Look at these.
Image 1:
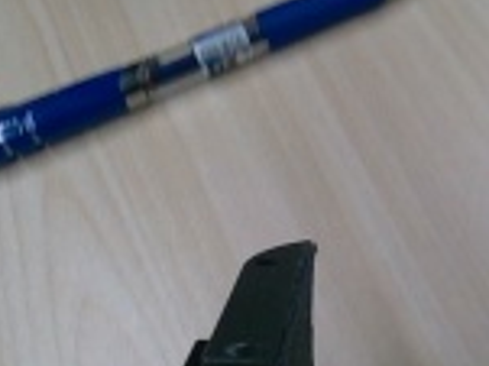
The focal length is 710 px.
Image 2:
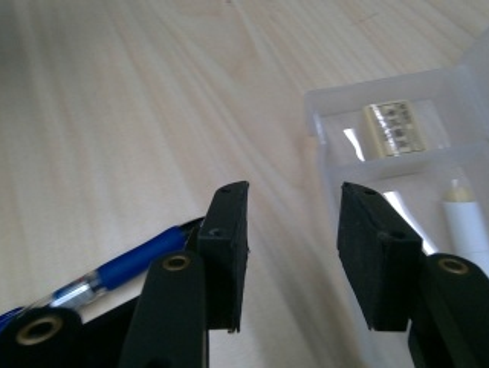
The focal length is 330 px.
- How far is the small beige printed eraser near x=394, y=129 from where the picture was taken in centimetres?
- 14.9 centimetres
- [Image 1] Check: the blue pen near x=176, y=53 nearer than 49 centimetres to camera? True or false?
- true
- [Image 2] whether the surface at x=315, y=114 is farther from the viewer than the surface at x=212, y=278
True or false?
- true
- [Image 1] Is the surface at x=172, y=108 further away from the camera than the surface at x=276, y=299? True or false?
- true
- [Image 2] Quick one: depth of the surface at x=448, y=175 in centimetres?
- 15.1 centimetres
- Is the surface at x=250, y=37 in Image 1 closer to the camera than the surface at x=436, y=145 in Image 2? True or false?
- false
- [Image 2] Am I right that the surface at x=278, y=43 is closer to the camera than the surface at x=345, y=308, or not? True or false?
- false
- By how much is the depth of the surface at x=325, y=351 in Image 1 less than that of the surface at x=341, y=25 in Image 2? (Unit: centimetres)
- 3.8 centimetres
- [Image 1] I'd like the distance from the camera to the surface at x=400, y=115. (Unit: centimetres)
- 19.4 centimetres
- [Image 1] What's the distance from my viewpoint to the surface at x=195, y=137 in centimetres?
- 20.2 centimetres
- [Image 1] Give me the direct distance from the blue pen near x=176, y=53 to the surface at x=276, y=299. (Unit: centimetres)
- 13.3 centimetres
